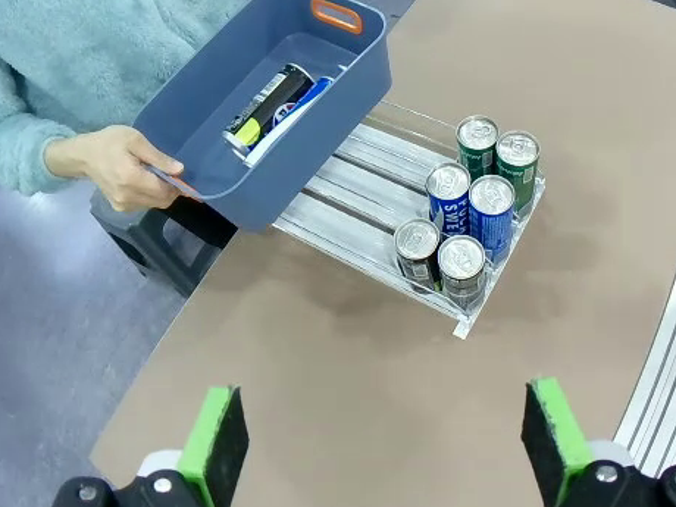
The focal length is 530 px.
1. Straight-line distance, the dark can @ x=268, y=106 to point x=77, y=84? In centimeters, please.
My estimate is 27.5 centimeters.
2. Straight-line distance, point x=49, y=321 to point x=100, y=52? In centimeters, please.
My estimate is 162.3 centimeters.
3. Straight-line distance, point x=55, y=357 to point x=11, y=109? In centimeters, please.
My estimate is 150.4 centimeters.
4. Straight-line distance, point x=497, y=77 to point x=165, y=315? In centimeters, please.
My estimate is 141.8 centimeters.
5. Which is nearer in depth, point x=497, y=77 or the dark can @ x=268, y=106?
The nearer one is the dark can @ x=268, y=106.
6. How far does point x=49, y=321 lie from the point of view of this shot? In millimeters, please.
Close to 1899 millimeters.
